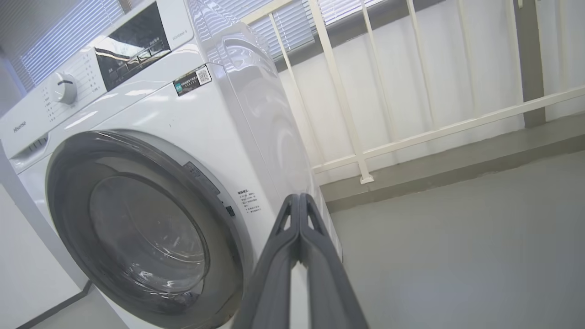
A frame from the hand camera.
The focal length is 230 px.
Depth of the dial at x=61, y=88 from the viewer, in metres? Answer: 0.397 m
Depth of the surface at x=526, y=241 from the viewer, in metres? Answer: 0.603 m
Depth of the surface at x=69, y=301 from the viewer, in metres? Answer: 1.367 m
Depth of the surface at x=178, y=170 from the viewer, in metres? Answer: 0.358 m
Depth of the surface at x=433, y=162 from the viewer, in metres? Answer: 1.120 m
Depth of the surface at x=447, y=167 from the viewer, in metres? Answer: 1.033 m
